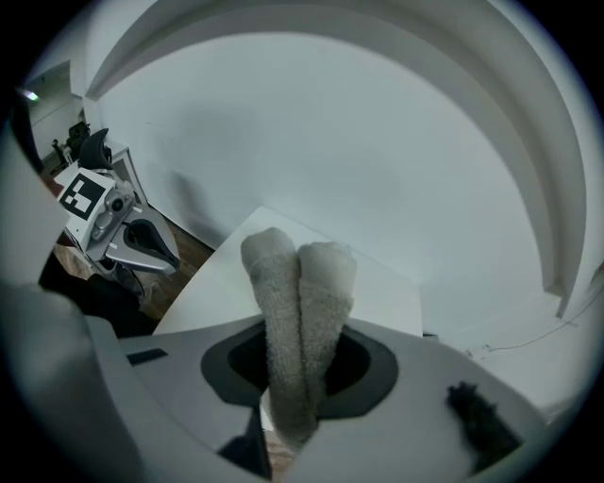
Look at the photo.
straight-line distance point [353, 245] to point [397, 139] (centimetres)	37.4
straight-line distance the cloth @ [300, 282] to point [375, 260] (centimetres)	53.9
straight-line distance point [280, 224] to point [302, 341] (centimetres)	46.6
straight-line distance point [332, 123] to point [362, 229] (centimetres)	33.2
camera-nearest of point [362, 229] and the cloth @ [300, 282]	cloth @ [300, 282]
